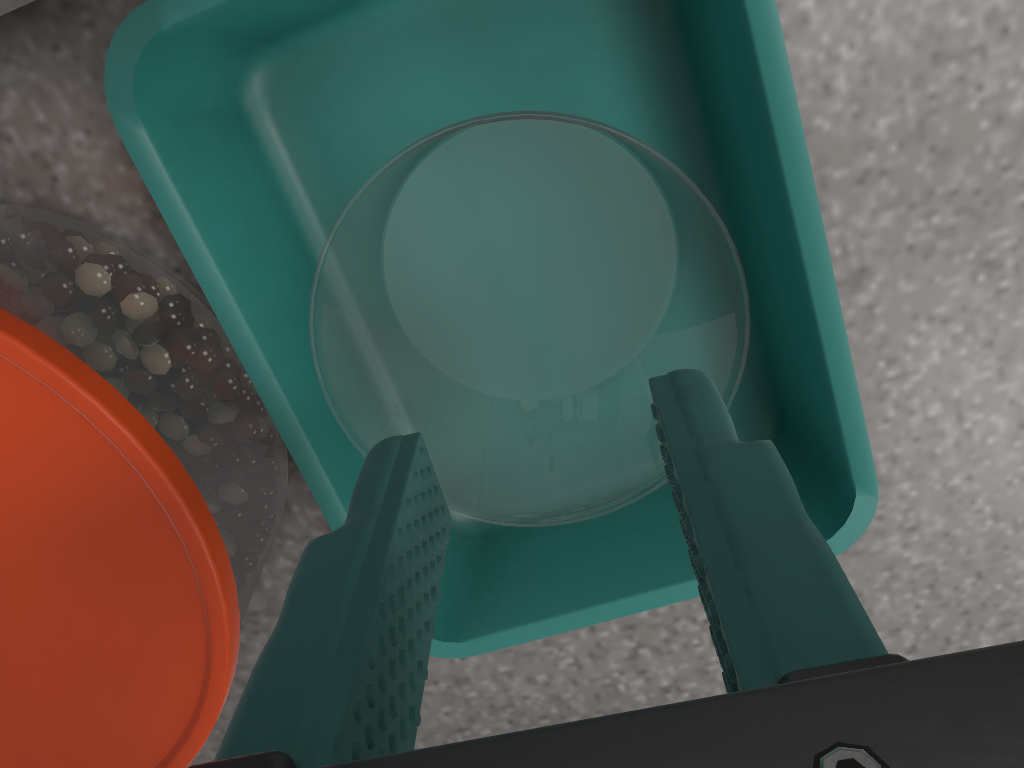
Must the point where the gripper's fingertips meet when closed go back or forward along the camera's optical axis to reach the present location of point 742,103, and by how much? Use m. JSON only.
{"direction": "forward", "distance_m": 0.061}

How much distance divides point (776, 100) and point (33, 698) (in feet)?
0.849

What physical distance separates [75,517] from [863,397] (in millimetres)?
249

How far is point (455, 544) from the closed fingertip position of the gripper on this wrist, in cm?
16.0

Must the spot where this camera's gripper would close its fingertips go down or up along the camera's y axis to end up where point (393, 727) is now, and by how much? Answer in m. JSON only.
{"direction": "down", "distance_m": 0.031}

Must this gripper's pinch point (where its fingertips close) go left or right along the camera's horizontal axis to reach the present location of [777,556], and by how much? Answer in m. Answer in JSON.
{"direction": "right", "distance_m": 0.024}

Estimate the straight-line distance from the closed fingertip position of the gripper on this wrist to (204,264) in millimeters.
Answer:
117

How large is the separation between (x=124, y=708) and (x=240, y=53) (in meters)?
0.191

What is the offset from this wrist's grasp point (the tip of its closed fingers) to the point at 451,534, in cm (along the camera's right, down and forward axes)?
(-2.9, 4.3, 15.4)

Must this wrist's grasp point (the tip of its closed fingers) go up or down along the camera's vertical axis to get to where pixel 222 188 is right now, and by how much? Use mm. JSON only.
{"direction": "up", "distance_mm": 66}

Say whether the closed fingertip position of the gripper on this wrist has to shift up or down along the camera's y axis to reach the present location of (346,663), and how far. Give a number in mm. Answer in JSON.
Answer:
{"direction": "down", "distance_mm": 21}

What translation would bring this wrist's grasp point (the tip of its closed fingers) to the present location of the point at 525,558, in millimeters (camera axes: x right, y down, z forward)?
(-1, 49, 137)

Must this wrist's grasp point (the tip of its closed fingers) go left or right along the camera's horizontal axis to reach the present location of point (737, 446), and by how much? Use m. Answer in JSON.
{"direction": "right", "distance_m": 0.025}

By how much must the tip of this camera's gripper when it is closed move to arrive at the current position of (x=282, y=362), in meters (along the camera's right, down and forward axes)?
(-0.072, -0.018, 0.084)

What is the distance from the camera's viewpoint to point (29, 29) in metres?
0.246

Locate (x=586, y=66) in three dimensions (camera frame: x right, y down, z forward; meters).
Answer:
(0.022, -0.093, 0.243)

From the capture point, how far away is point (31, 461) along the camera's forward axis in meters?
0.205

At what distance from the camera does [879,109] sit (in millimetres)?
249

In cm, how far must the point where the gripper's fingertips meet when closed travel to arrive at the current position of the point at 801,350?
12.0

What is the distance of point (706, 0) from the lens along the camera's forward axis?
0.690ft
